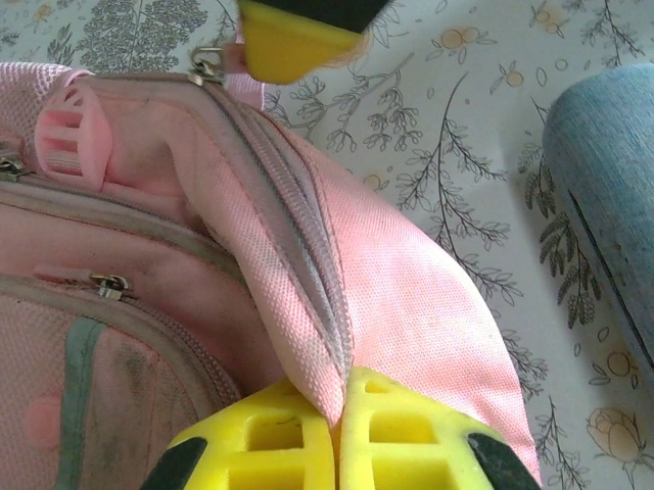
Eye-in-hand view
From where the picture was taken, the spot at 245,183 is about 10.0 cm away.
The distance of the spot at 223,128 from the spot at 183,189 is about 2.3 cm.
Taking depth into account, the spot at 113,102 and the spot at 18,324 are 8.1 cm apart.
